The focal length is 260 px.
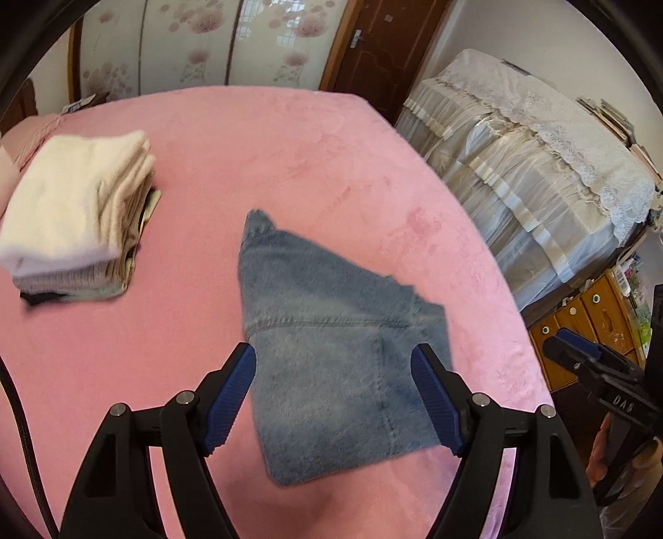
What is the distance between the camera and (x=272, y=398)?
0.887ft

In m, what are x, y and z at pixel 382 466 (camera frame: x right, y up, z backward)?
(0.068, -0.239, -0.262)

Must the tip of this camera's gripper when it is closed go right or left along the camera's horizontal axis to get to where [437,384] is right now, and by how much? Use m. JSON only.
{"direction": "right", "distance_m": 0.039}

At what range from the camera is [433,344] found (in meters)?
0.352

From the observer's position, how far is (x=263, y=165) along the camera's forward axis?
0.532 meters

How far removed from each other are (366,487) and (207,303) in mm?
326

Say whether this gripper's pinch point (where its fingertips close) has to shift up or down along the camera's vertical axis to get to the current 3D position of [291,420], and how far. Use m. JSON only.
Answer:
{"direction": "down", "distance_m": 0.125}

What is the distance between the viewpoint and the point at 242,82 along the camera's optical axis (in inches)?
50.92

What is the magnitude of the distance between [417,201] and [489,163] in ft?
2.188

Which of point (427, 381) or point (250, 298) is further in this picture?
point (250, 298)

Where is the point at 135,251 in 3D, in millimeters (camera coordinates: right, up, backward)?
(-324, 51, -332)

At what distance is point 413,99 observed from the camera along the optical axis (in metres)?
1.326

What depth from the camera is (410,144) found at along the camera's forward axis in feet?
4.726

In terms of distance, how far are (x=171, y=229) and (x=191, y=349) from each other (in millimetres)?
223

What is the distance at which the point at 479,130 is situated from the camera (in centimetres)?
92.7

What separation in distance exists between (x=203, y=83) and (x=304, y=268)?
70.95 inches

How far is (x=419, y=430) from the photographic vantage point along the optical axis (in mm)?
287

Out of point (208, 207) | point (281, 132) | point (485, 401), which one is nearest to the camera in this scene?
point (485, 401)

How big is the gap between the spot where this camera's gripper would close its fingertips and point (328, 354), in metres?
0.184

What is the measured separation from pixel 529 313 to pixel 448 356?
0.991 m

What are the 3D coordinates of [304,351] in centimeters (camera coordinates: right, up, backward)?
(-3.0, -8.4, -29.6)

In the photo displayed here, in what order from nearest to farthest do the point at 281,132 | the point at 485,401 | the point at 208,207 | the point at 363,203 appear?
the point at 485,401 < the point at 208,207 < the point at 363,203 < the point at 281,132

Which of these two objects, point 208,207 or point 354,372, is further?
point 208,207

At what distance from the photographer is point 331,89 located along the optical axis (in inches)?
76.95

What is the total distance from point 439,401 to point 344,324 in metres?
0.245

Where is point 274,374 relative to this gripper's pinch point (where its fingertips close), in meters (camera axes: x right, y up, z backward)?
(-0.065, -0.075, -0.153)

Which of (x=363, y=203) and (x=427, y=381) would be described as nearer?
(x=427, y=381)
